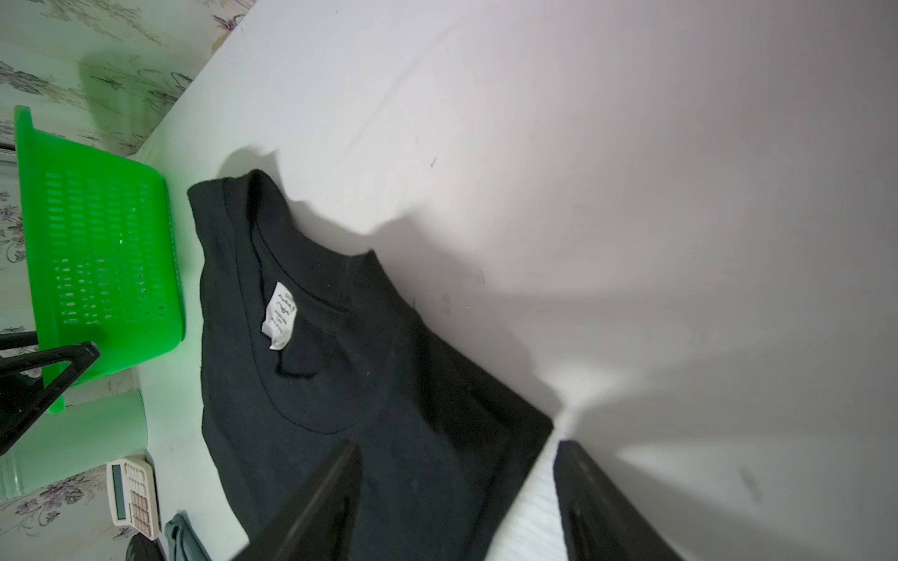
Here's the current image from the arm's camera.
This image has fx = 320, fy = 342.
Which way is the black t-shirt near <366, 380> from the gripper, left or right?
Left
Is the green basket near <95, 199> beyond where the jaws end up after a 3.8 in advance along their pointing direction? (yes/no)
Yes
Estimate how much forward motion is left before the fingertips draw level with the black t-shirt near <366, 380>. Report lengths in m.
0.038 m
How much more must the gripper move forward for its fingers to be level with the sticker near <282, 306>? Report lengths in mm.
91 mm
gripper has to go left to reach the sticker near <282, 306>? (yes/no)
Yes
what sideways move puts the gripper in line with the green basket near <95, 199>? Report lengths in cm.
Left 33.4 cm
